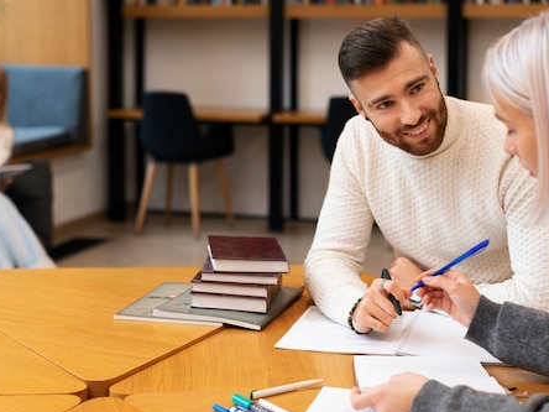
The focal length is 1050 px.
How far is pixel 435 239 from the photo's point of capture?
207 cm

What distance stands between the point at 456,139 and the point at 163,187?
523cm

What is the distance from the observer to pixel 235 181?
7.00m

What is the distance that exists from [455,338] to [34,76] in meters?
4.96

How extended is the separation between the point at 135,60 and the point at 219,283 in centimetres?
537

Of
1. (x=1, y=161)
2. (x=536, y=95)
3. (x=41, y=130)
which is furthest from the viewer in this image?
(x=41, y=130)

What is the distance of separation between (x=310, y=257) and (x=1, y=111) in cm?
298

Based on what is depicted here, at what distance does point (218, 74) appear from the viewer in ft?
22.8

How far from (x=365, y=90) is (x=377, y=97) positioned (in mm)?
26

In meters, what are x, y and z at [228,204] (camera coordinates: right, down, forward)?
(-0.29, -0.01, 6.65)

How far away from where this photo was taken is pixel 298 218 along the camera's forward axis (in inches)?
273

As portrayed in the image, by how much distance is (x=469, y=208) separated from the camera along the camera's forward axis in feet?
6.61

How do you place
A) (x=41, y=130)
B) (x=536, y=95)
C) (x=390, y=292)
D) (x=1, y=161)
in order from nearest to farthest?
1. (x=536, y=95)
2. (x=390, y=292)
3. (x=1, y=161)
4. (x=41, y=130)

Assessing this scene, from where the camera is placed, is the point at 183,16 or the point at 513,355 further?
the point at 183,16

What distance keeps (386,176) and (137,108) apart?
16.4ft

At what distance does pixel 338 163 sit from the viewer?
84.4 inches

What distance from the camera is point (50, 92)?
248 inches

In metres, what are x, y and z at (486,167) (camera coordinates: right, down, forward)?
(0.40, -0.07, 1.99)

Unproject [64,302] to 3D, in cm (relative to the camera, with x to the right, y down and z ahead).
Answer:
(-39, 18, 198)

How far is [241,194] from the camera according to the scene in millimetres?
7001

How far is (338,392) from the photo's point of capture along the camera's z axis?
146 centimetres

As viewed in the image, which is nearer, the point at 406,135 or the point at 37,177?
the point at 406,135
